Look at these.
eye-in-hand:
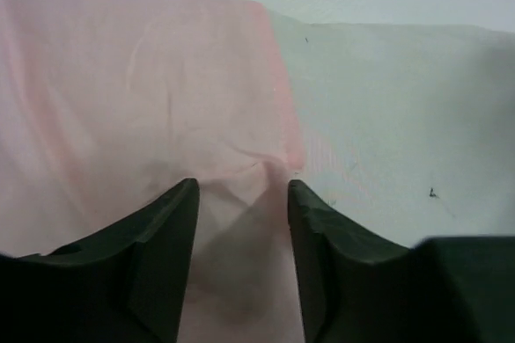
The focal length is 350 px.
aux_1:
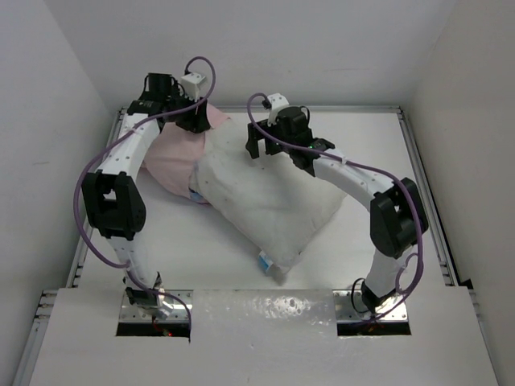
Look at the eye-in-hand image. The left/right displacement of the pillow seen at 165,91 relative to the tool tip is 4.2 centimetres left.
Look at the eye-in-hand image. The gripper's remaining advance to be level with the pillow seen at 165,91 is 5.7 centimetres.
